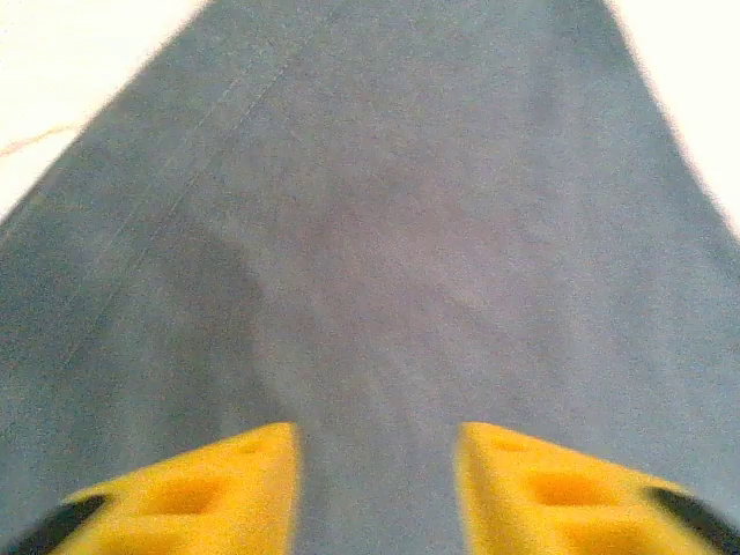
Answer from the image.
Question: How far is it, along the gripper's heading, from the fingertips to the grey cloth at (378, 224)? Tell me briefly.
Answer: 0.052 metres in the pointing direction.

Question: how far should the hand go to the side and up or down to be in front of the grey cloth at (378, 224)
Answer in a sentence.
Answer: 0.000 metres right and 0.030 metres up should do it.

